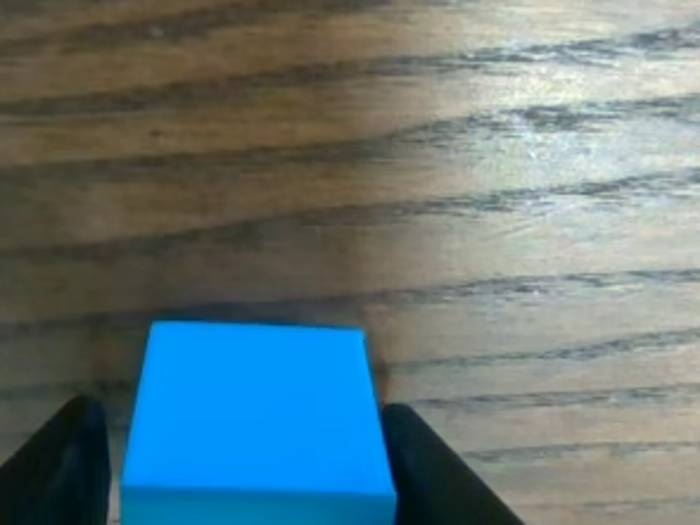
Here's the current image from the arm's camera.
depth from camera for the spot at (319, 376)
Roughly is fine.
It's 9 cm away.
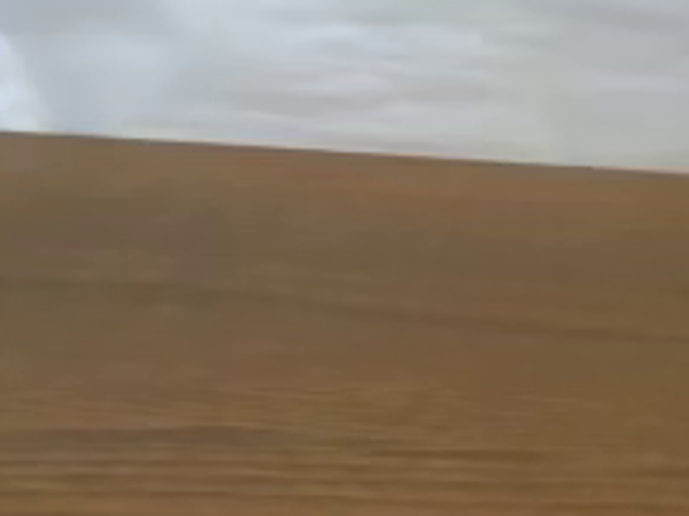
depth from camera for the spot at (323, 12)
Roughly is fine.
It's 61 cm away.
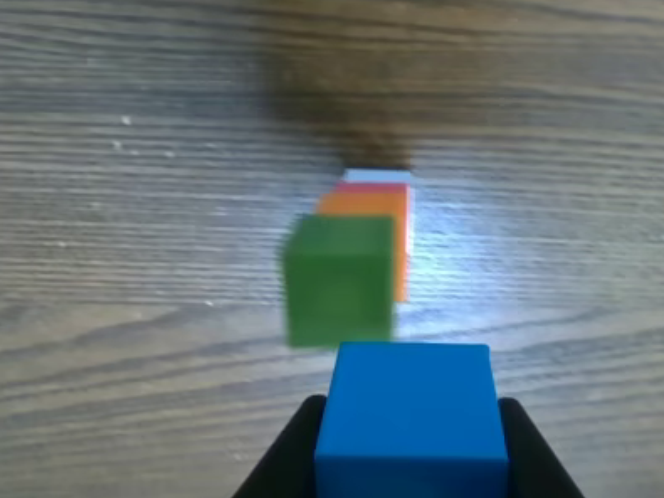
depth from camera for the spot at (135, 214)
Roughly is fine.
It's 24 cm away.
